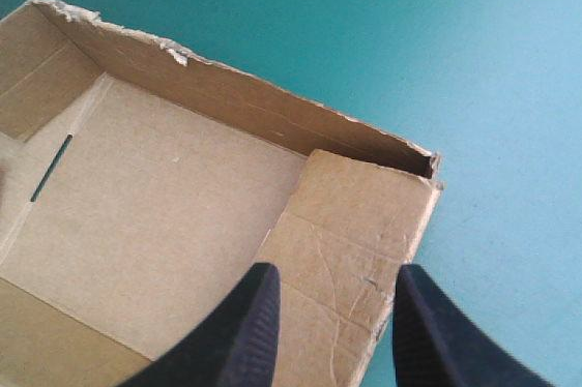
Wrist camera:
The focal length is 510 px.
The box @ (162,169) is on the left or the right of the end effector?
left
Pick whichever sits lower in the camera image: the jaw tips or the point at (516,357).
the point at (516,357)
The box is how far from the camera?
about 0.374m
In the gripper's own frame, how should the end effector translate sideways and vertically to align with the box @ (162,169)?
left: 0.125m; down: 0.062m
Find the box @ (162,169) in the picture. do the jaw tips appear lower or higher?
lower
